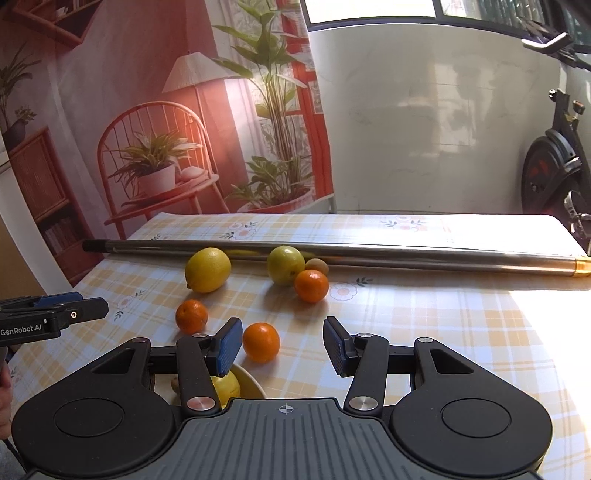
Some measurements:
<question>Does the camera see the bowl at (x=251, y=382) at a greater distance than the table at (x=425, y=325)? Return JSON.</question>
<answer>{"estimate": false}</answer>
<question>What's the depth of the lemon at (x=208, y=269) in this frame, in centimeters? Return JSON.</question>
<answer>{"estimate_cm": 33.4}</answer>
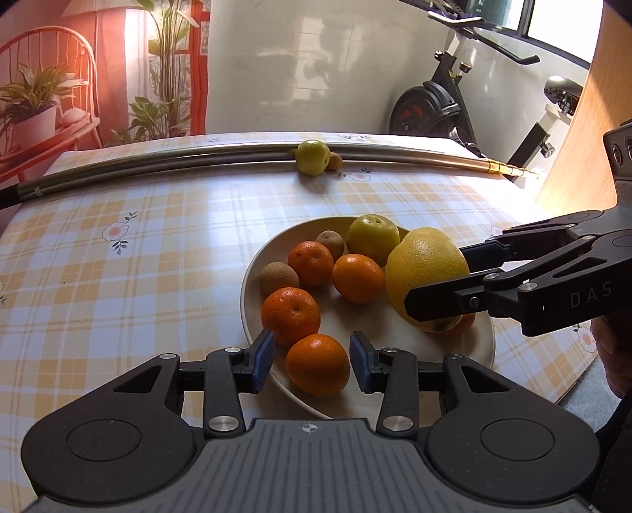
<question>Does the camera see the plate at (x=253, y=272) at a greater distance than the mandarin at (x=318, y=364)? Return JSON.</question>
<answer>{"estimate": true}</answer>
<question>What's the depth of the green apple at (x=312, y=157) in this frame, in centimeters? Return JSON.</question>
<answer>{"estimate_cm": 35.8}</answer>
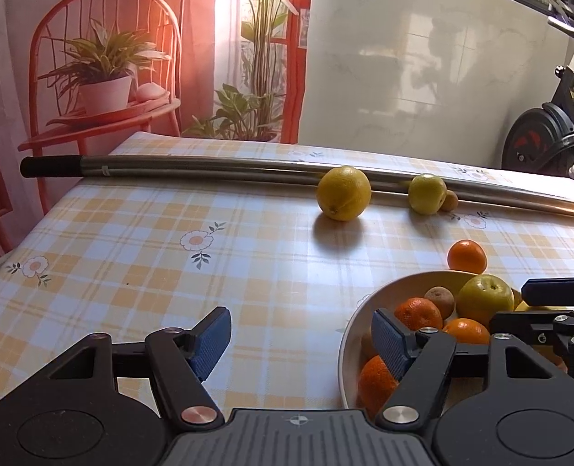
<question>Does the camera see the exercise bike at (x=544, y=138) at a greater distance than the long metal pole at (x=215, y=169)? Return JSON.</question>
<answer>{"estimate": true}</answer>
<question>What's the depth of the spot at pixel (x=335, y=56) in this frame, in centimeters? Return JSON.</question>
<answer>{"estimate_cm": 127.5}</answer>
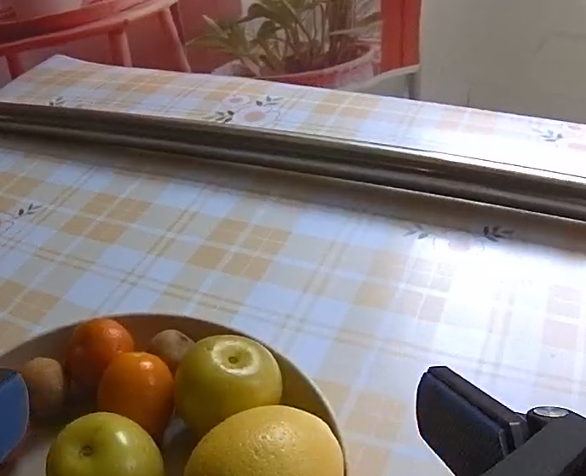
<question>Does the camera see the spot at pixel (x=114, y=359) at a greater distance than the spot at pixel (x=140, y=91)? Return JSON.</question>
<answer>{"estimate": false}</answer>
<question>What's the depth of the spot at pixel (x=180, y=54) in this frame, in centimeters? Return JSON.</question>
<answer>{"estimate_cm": 108.6}</answer>
